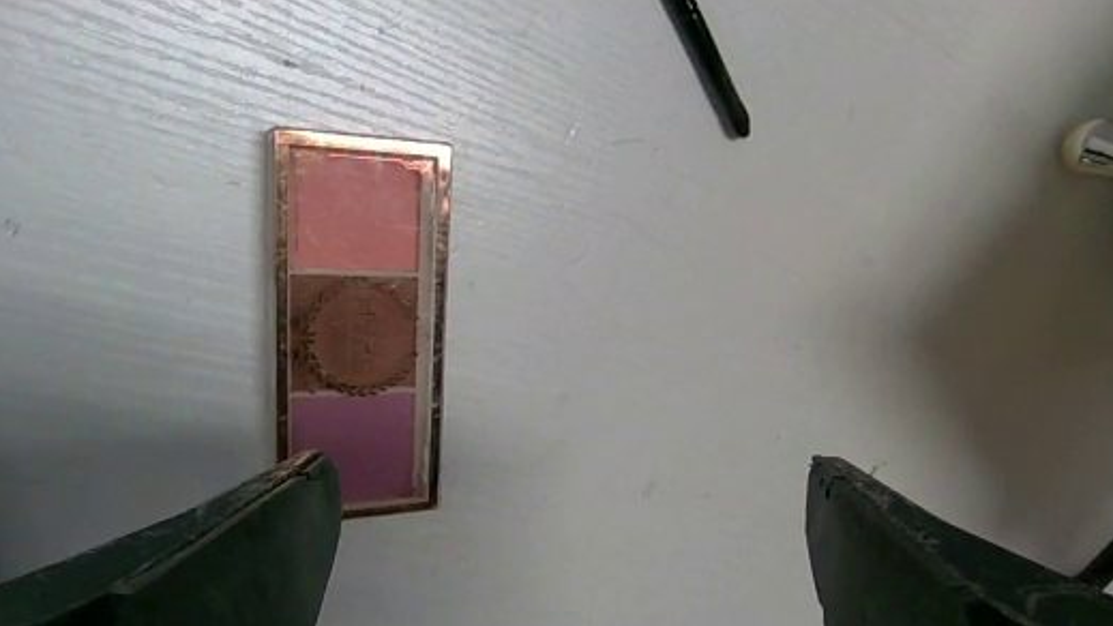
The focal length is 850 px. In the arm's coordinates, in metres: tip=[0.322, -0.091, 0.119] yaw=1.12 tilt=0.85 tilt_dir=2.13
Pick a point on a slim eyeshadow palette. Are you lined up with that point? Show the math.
Slim eyeshadow palette: at (361, 200)
Spot straight below the gripper: (389, 375)
Offset right in the image ≈ -0.006 m
Offset up in the image ≈ 0.049 m
Image right, in the arm's axes = (cos(yaw), sin(yaw)) = (cos(1.12), sin(1.12)) = (0.436, 0.900)
Image up, in the arm's axes = (-sin(yaw), cos(yaw)) = (-0.900, 0.436)
Move = offset right × image right + offset up × image up = -0.006 × (0.436, 0.900) + 0.049 × (-0.900, 0.436) = (-0.047, 0.016) m
Goal = tip + move = (0.322, -0.091) + (-0.047, 0.016) = (0.275, -0.075) m
Length of the move = √((-0.047)² + 0.016²) = 0.050 m
Lined up (within 0.02 m)? 0.050 ≥ 0.02, so no
